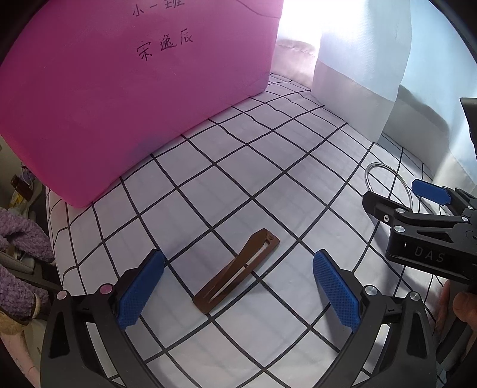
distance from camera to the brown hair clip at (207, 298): 9.8cm
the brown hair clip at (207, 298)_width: 1.4cm
